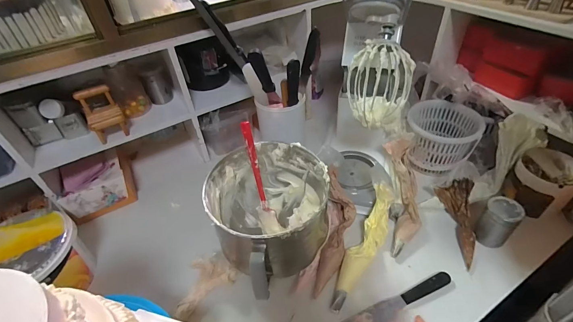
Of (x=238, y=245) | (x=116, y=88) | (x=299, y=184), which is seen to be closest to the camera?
(x=238, y=245)

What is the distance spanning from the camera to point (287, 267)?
57.4 centimetres

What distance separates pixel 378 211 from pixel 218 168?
1.181 ft

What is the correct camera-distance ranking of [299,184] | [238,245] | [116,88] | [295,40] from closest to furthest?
[238,245], [299,184], [116,88], [295,40]

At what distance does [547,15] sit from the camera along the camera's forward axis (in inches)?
23.88

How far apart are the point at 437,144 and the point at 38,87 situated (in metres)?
0.937

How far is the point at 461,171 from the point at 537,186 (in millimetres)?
145

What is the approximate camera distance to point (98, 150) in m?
0.783

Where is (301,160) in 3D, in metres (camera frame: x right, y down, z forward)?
(0.032, 0.000, 0.609)

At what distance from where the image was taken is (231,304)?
1.914 ft

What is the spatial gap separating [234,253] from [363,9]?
530 mm

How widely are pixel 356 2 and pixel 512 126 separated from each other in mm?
453

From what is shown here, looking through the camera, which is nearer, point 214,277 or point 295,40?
point 214,277

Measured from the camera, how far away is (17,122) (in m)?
0.619

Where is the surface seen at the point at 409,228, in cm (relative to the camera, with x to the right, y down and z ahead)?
(27.6, 15.2, 66.9)

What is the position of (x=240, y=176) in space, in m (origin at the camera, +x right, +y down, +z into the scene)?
(-0.100, 0.033, 0.648)

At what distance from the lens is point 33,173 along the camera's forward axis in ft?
2.168

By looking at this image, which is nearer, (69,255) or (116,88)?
(69,255)

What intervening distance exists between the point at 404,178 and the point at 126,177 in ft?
2.345

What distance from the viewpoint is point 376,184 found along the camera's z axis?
662 mm

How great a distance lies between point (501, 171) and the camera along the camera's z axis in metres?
0.699

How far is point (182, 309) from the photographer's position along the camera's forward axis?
1.774ft

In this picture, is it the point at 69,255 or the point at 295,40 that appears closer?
the point at 69,255
